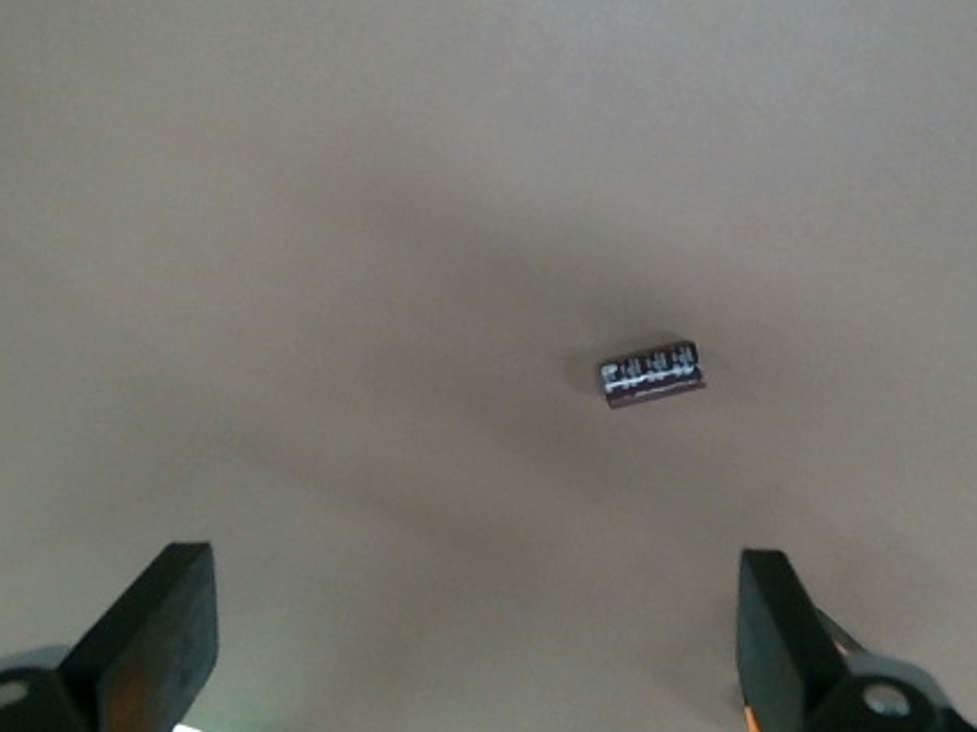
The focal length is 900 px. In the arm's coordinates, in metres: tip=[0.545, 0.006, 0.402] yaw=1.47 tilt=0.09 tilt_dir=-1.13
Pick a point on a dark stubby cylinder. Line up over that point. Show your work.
Dark stubby cylinder: at (653, 374)
Spot straight below the gripper: (570, 238)
Offset right in the picture ≈ 0.051 m
Offset up in the picture ≈ -0.081 m
Picture right, in the arm's axes = (cos(yaw), sin(yaw)) = (cos(1.47), sin(1.47)) = (0.101, 0.995)
Picture up, in the arm's axes = (-sin(yaw), cos(yaw)) = (-0.995, 0.101)
Move = offset right × picture right + offset up × picture up = 0.051 × (0.101, 0.995) + (-0.081) × (-0.995, 0.101) = (0.086, 0.043) m
Target = tip + move = (0.545, 0.006) + (0.086, 0.043) = (0.631, 0.049) m
Length of the move = √(0.086² + 0.043²) = 0.096 m
Lined up before moving (within 0.02 m)? 0.096 ≥ 0.02, so no
